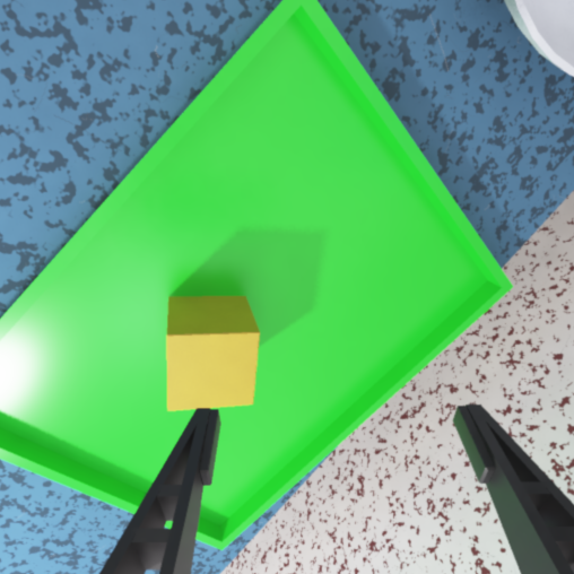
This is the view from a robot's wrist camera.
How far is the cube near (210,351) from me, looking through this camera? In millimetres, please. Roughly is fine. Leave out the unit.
184
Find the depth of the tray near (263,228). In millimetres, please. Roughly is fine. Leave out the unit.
212
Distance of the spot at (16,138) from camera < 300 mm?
yes
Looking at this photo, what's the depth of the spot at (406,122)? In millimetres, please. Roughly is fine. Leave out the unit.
212
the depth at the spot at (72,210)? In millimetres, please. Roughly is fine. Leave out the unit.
187
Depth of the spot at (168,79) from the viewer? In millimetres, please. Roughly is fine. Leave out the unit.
176
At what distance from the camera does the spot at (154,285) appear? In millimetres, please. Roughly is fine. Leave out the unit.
208
